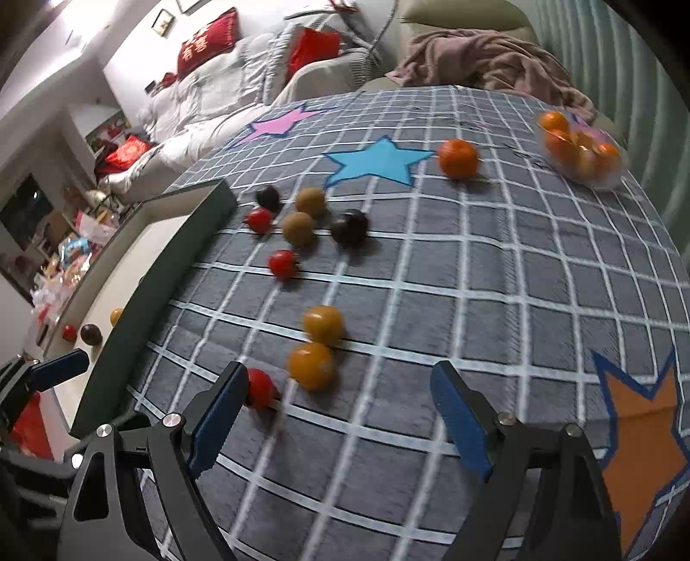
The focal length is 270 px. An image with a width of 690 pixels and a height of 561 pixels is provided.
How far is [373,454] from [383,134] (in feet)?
1.103

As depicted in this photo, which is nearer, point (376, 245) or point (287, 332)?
point (287, 332)

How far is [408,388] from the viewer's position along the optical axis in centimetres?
11.9

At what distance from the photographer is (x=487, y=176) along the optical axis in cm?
19.8

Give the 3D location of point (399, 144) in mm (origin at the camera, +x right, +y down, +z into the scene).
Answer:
(71, -173, 266)

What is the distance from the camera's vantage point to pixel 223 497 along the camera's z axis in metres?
0.102

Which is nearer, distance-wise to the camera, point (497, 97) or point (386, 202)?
point (386, 202)

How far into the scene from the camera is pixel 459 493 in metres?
0.083

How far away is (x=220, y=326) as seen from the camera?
0.171 metres

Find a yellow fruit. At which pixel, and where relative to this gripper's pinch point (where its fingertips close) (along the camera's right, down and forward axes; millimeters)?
(312, 366), offset (-13, -4, -9)

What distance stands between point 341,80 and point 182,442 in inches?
41.48

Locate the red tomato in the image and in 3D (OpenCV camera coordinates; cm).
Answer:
(261, 389), at (-3.8, 4.7, 12.3)

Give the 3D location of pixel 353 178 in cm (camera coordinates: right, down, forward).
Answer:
(1.5, -11.1, 23.5)

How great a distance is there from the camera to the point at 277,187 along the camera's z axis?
261 millimetres

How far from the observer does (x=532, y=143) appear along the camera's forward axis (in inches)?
8.91

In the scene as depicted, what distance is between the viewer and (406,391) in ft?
0.389

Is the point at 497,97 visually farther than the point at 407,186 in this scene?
Yes

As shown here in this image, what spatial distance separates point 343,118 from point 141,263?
1.222ft

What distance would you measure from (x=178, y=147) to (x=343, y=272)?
172.8cm
